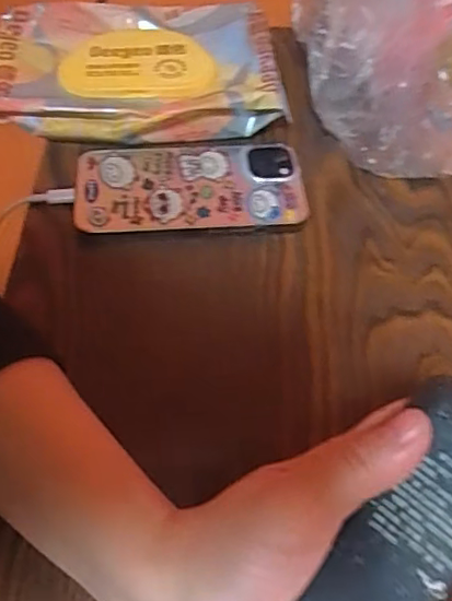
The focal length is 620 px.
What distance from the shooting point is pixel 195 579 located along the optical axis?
0.199 metres

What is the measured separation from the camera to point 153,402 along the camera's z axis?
0.330m

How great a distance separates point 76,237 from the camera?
38.7 cm

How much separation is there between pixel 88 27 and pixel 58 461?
35.0 cm

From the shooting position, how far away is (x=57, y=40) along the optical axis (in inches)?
17.54

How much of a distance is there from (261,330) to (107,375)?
89mm

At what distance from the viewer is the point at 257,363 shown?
0.346 m

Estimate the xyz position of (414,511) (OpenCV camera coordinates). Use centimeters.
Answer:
(5.8, 6.5, 20.2)

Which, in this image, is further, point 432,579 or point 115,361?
point 115,361

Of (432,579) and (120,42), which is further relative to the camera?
(120,42)

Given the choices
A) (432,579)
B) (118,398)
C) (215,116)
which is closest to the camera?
(432,579)

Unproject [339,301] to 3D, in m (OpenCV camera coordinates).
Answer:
(0.067, 0.000, 0.372)

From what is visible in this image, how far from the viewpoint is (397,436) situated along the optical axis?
0.200 meters

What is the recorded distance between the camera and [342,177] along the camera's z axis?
1.408ft

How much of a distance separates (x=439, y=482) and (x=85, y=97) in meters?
0.338

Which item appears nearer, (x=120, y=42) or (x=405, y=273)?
(x=405, y=273)

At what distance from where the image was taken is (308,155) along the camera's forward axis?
0.444 m

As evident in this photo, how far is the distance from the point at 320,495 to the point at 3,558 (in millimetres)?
159

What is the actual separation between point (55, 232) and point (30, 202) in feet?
0.087

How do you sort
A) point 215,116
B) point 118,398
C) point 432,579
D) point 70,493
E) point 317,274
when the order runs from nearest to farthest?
point 432,579 → point 70,493 → point 118,398 → point 317,274 → point 215,116

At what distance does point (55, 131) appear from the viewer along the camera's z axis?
16.46 inches

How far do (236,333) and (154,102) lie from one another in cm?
17.6

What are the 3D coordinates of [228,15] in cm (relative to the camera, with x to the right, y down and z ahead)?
(0.2, -21.5, 45.3)
